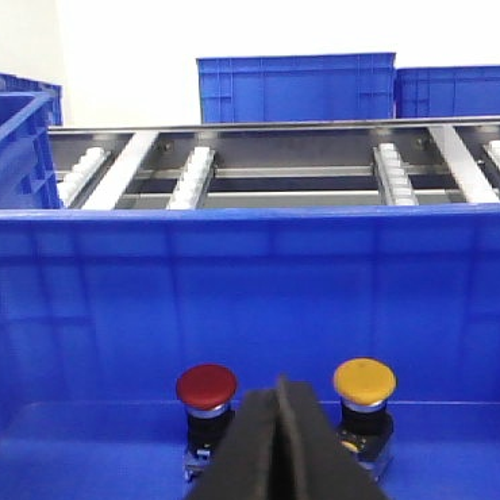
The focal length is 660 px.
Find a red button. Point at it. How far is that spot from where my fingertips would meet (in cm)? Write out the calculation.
Where the fingertips would meet: at (277, 436), depth ~ 11.7 cm
Red button: at (207, 385), depth ~ 41.2 cm
Ahead = object depth - fingertip depth = 41.2 - 11.7 = 29.5 cm
Right of the fingertips ~ -4.2 cm
Down from the fingertips ~ 4.9 cm
Straight-line distance = sqrt(ahead**2 + right**2 + down**2) = sqrt(29.5**2 + (-4.2)**2 + 4.9**2) = 30.2 cm
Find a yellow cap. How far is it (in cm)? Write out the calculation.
Pixel: (364, 381)
Edges: (334, 382), (395, 382)
Span in the image = 395 - 334 = 61 px
Physical span ~ 3.7 cm
Distance = focal length * physical span / span in the image = 660 * 3.7 / 61 = 40.0 cm
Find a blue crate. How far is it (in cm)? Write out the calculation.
Pixel: (339, 87)
Edges: (200, 91), (391, 85)
Span in the image = sqrt((391 - 200)**2 + (91 - 85)**2) = 191 px
Physical span ~ 38.9 cm
Distance = focal length * physical span / span in the image = 660 * 38.9 / 191 = 134.4 cm
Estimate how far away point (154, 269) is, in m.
0.449
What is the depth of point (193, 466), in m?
0.433
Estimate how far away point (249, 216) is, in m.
0.430
